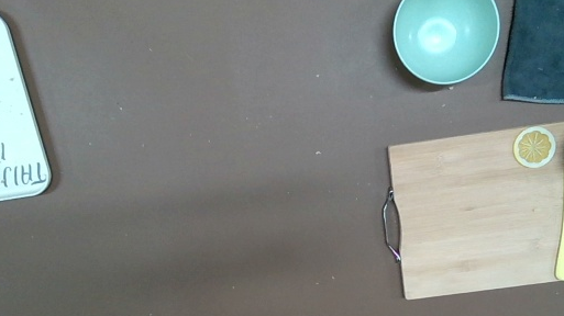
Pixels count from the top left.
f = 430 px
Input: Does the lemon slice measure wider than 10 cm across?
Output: No.
